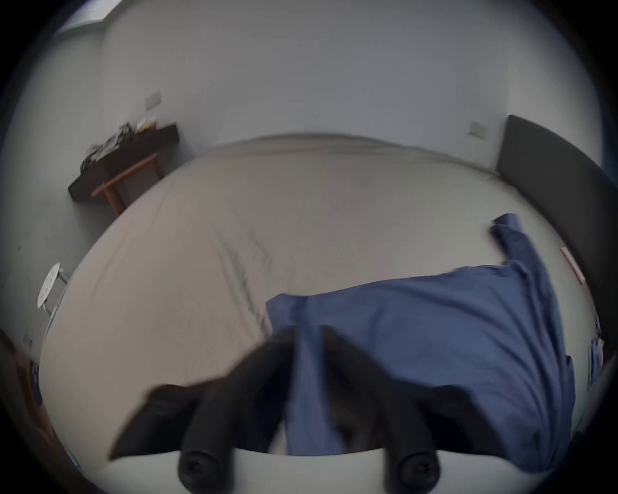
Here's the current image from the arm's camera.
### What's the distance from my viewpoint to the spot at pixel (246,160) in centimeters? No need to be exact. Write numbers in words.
sixty-four centimetres

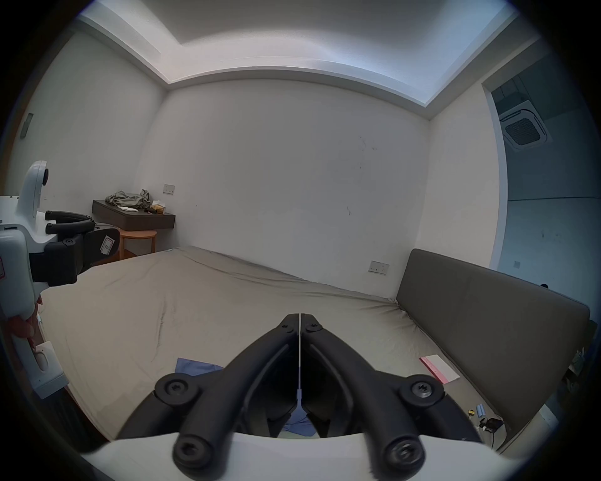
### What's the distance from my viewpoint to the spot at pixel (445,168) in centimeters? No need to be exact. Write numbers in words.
one hundred six centimetres

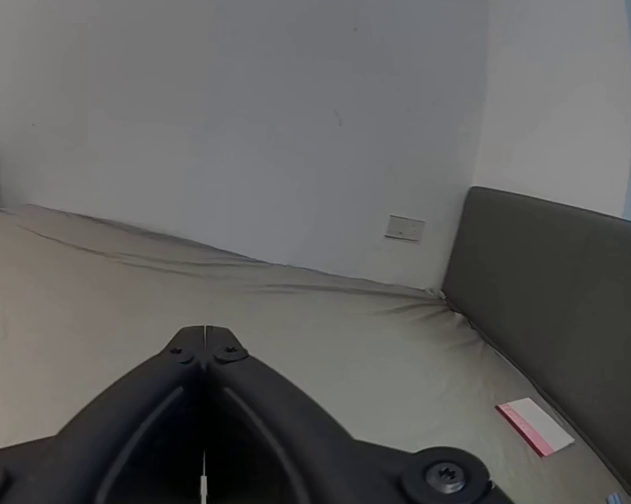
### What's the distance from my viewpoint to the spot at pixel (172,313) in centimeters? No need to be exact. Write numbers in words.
eighty-eight centimetres

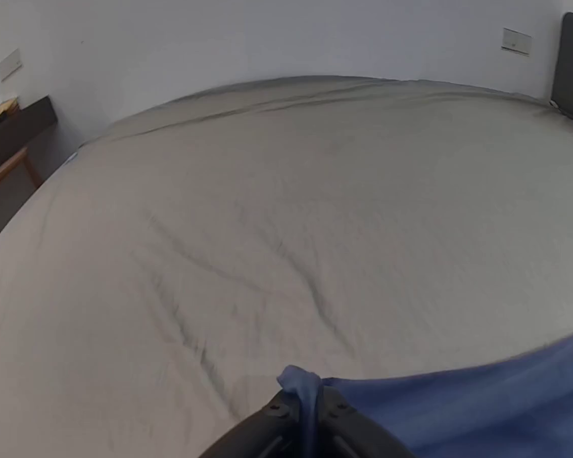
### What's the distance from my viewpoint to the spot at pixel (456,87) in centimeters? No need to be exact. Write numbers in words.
eighty-eight centimetres

